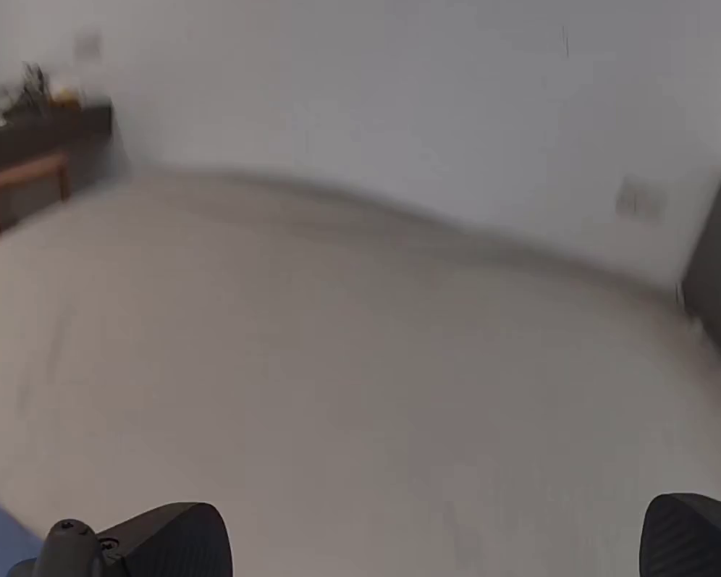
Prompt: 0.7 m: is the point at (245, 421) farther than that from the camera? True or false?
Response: False.

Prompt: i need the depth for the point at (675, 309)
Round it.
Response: 1.06 m.

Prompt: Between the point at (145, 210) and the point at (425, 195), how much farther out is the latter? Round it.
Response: 0.19 m.

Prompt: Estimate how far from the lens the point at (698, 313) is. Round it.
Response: 0.99 m.

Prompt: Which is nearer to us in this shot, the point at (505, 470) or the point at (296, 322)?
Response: The point at (505, 470).

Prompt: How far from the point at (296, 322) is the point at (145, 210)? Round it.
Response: 0.71 m.

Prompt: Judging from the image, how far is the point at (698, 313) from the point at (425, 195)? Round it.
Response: 0.98 m.

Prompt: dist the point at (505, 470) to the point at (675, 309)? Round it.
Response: 1.01 m.

